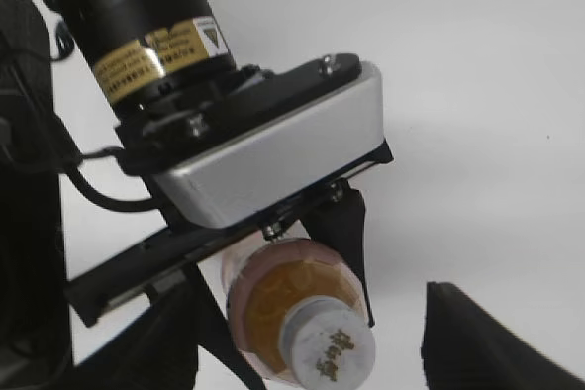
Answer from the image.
For the TCP to aim directly at the cap located at [327, 358], the required in-plane correction is 0.005m right and 0.034m down.
To be level with the cap located at [327, 358], the gripper must still advance 0.027m.
